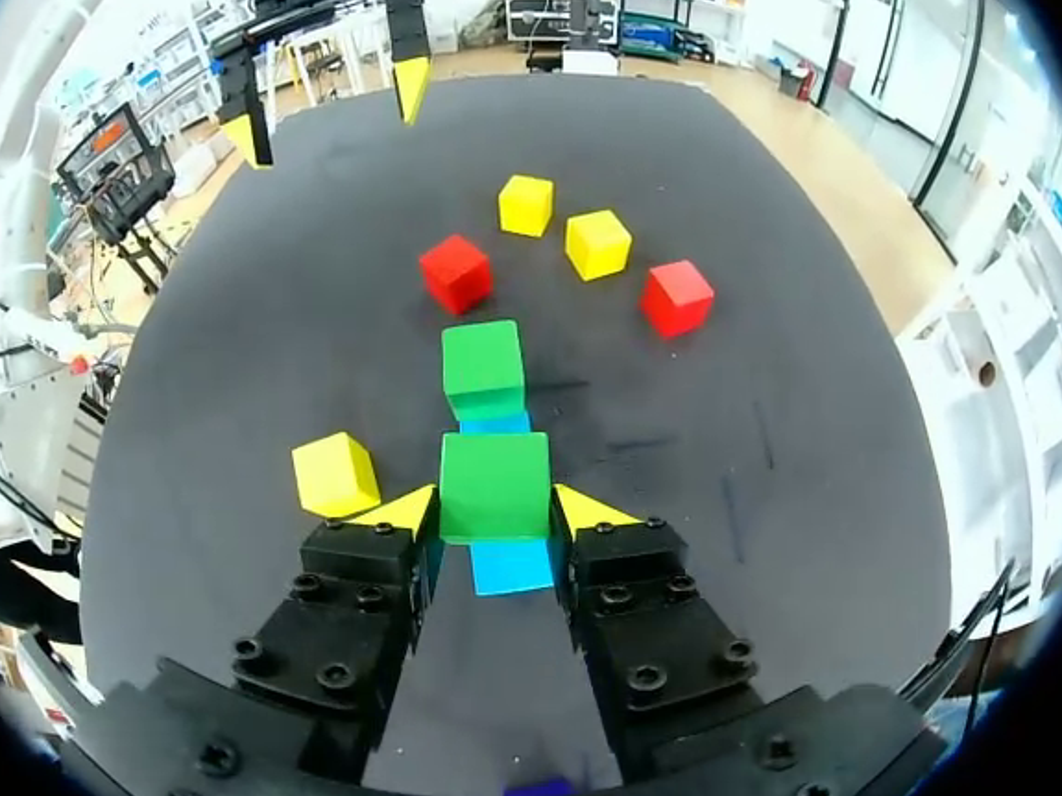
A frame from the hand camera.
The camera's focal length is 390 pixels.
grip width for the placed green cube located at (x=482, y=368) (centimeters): 3.0
